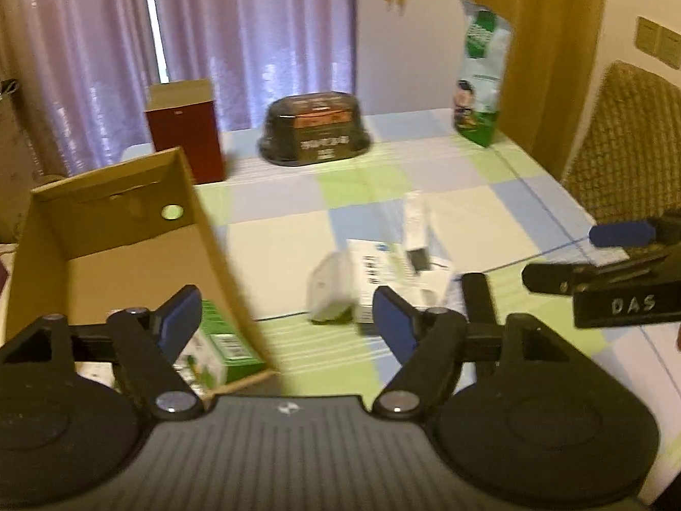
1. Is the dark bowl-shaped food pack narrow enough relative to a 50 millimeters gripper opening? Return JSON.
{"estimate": false}
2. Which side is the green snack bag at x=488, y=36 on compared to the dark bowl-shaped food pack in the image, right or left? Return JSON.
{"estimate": "right"}
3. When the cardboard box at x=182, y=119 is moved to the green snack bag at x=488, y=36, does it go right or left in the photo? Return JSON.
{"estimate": "right"}
